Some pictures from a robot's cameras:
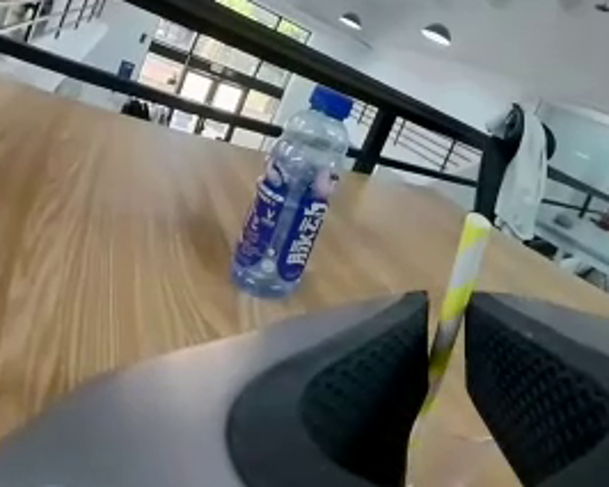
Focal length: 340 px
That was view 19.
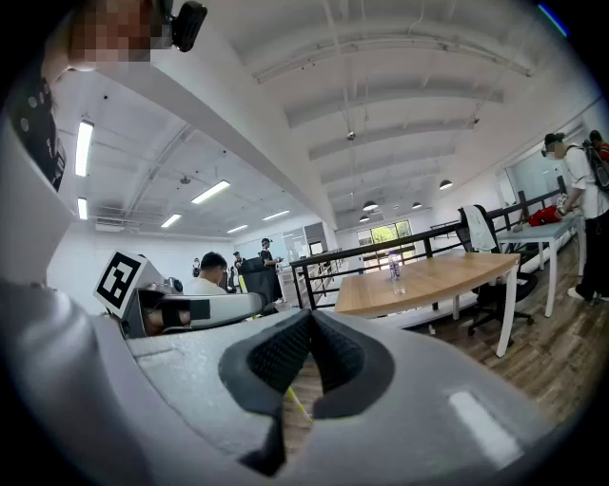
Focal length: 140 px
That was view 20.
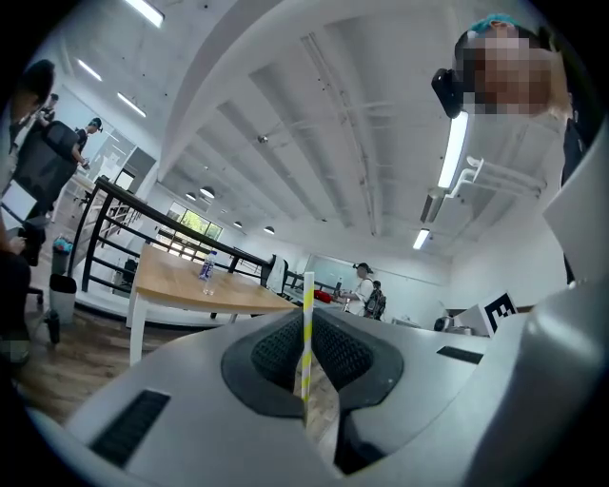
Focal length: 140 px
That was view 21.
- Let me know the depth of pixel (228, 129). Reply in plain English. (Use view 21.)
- The camera is separated from pixel (228, 129) by 3.19 metres.
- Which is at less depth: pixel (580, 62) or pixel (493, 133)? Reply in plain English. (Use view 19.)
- Between pixel (580, 62) and pixel (493, 133), the lens is nearest to pixel (493, 133).
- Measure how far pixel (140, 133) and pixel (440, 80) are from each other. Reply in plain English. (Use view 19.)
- The straight-line distance between pixel (140, 133) and pixel (440, 80) is 6.34 metres.
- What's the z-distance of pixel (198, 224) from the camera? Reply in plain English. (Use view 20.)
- Pixel (198, 224) sits 5.70 metres from the camera.
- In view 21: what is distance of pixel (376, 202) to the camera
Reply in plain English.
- The estimated depth of pixel (376, 202) from the camera is 3.62 metres.
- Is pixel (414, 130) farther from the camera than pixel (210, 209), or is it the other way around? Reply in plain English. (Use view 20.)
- Of the pair pixel (414, 130) and pixel (210, 209), the one farther out is pixel (210, 209).
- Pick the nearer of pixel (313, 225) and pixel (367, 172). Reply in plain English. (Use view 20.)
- When pixel (313, 225) and pixel (367, 172) are compared by distance to the camera, the closer is pixel (367, 172).
